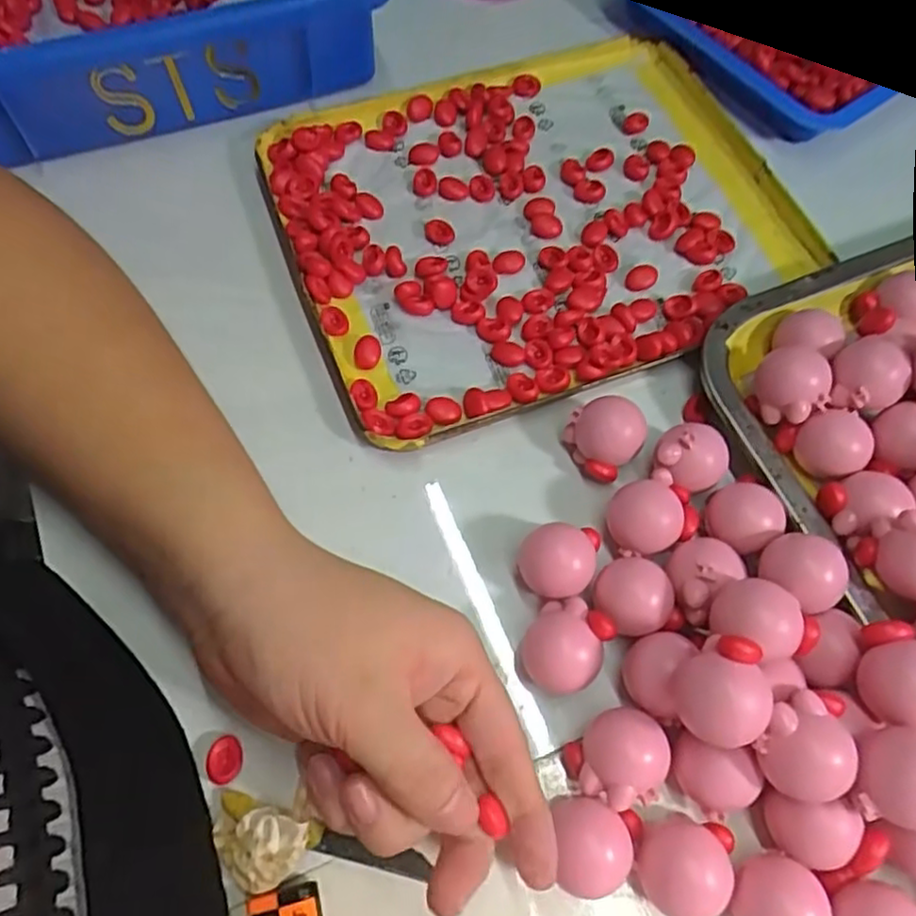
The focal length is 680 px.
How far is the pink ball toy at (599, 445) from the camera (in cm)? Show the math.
Opposite edges: (637, 406), (580, 471)
Real size ≈ 3.7 cm
Size in the image = sqrt((637 - 580)^2 + (471 - 406)^2) = 86 px
Depth = focal length * real size / size in the image = 680 * 3.7 / 86 = 29.3 cm
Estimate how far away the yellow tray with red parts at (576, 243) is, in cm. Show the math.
Opposite edges: (305, 313), (763, 158)
Real size ≈ 24.4 cm
Size in the image = sqrt((763 - 305)^2 + (313 - 158)^2) = 484 px
Depth = focal length * real size / size in the image = 680 * 24.4 / 484 = 34.3 cm
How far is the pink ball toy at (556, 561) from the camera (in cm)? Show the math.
Opposite edges: (516, 561), (597, 561)
Real size ≈ 3.2 cm
Size in the image = 597 - 516 = 81 px
Depth = focal length * real size / size in the image = 680 * 3.2 / 81 = 26.9 cm
